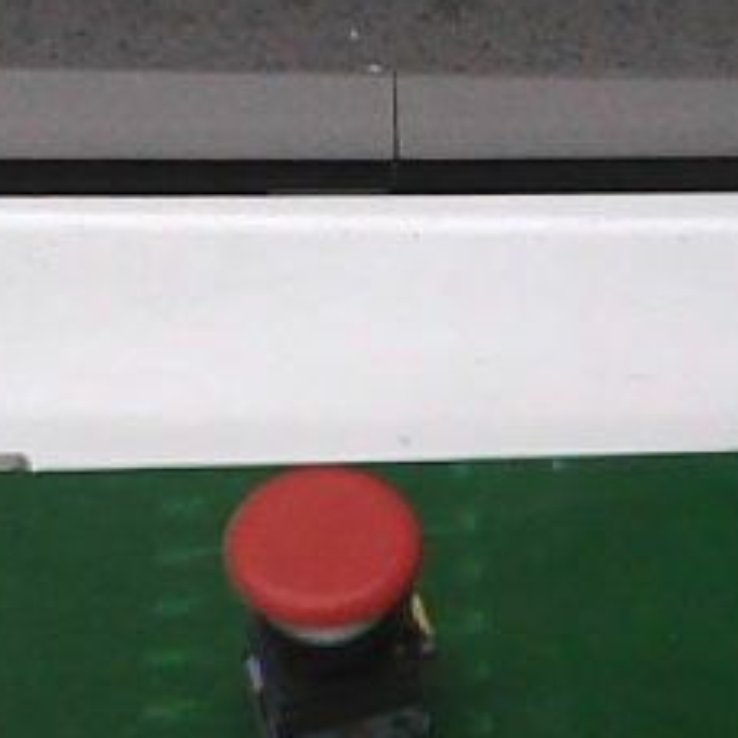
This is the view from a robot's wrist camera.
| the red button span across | 3.8 cm |
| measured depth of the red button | 31.0 cm |
